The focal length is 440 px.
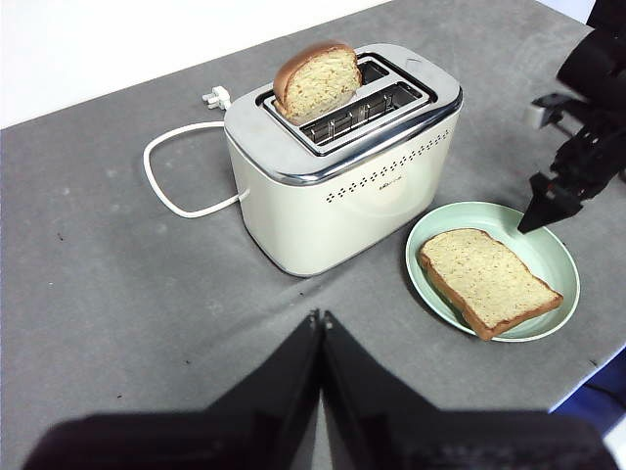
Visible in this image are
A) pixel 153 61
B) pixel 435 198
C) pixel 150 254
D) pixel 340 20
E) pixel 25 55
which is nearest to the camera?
pixel 150 254

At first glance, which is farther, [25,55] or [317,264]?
[25,55]

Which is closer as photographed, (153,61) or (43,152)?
(43,152)

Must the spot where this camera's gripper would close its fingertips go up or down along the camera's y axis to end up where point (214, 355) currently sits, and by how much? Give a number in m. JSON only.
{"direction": "down", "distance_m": 0.105}

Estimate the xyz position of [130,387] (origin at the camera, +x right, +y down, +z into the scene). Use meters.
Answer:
(-0.198, 0.158, 0.465)

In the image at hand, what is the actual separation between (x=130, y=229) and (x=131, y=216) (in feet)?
0.07

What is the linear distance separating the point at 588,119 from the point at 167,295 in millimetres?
485

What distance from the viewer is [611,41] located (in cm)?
39.3

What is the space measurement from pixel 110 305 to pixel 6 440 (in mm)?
162

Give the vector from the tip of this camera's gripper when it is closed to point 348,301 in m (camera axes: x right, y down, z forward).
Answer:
(0.034, 0.051, 0.391)

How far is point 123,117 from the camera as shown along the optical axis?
74.2cm

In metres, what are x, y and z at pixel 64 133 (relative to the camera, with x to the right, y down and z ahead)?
(-0.411, -0.163, 0.716)

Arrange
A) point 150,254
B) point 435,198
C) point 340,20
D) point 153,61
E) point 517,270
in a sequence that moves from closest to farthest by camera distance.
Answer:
point 517,270 → point 150,254 → point 435,198 → point 153,61 → point 340,20

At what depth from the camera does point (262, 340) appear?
0.50 m

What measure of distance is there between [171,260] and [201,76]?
0.41m

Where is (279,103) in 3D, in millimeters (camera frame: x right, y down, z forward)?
(-43, -137, 460)

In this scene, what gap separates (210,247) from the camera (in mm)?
576

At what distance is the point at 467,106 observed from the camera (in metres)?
0.76

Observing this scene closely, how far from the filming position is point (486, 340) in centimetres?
46.8

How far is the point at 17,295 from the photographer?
1.750ft

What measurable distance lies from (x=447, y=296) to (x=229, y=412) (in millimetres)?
473

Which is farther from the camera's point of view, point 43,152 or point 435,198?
point 43,152

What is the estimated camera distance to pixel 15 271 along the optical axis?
1.819 feet

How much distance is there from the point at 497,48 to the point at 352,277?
607 millimetres

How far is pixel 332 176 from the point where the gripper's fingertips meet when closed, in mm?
290

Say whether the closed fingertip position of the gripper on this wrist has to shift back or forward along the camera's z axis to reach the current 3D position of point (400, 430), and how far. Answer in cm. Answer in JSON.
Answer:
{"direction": "back", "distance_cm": 7.9}

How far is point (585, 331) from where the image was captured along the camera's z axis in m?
0.50
